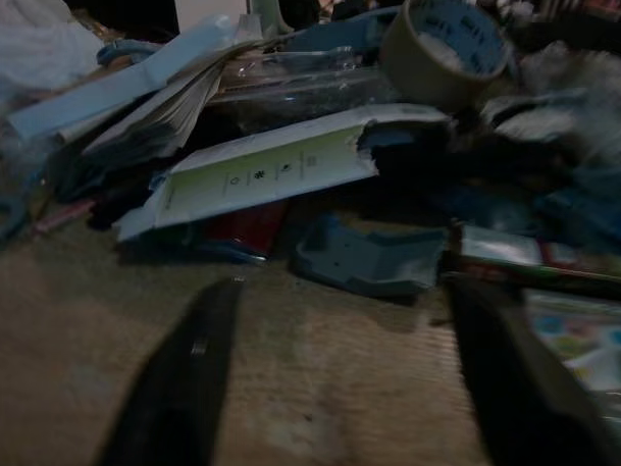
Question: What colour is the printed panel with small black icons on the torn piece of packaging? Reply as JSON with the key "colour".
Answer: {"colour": "green"}

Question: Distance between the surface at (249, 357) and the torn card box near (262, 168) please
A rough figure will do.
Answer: Estimated: 84 mm.

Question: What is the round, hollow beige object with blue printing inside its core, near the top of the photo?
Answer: A roll of tape

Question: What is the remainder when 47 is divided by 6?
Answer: 5

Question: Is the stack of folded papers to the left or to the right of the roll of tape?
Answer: To the left

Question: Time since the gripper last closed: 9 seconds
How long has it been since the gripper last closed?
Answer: 9 seconds

